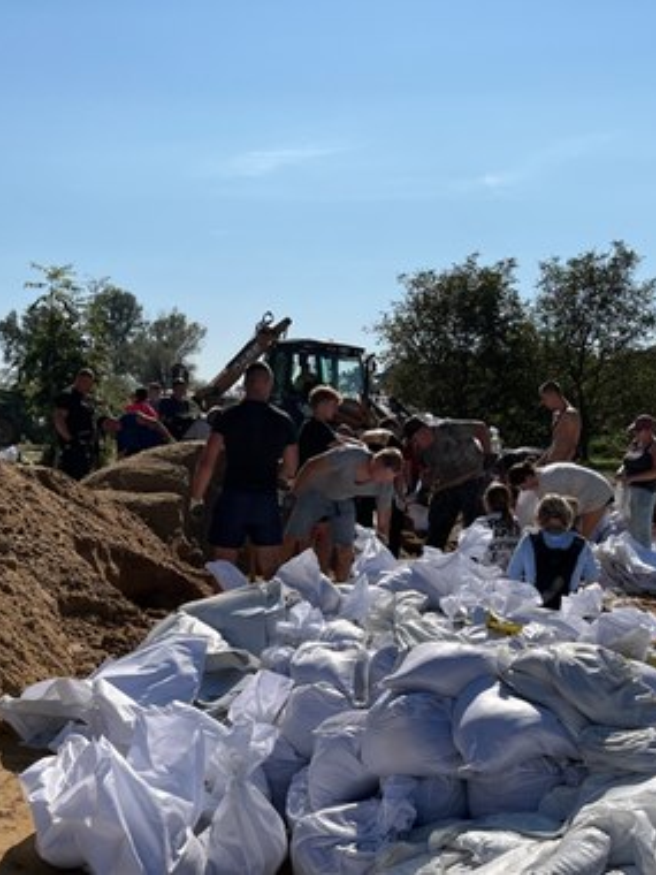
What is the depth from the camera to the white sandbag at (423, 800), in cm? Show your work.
Opposite edges: (380, 804), (466, 799)
Real size parallel to the image plane ~ 24.4 cm
Size in pixels = sqrt((466 - 380)**2 + (804 - 799)**2) = 86 px
Focal length ~ 1290 px
Distance from the camera = focal length * real size / size in pixels = 1290 * 24.4 / 86 = 366.0 cm
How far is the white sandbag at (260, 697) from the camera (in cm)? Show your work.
Opposite edges: (228, 720), (293, 681)
Real size parallel to the image plane ~ 25.3 cm
Size in pixels = sqrt((293 - 228)**2 + (720 - 681)**2) = 76 px
Distance from the camera = focal length * real size / size in pixels = 1290 * 25.3 / 76 = 429.4 cm
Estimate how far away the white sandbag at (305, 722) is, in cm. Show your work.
Opposite edges: (334, 686), (285, 742)
Real size parallel to the image plane ~ 23.8 cm
Size in pixels = sqrt((334 - 285)**2 + (742 - 686)**2) = 74 px
Distance from the camera = focal length * real size / size in pixels = 1290 * 23.8 / 74 = 414.9 cm
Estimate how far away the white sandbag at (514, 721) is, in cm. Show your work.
Opposite edges: (454, 742), (574, 742)
Real size parallel to the image plane ~ 33.7 cm
Size in pixels = 574 - 454 = 120 px
Distance from the camera = focal length * real size / size in pixels = 1290 * 33.7 / 120 = 362.3 cm
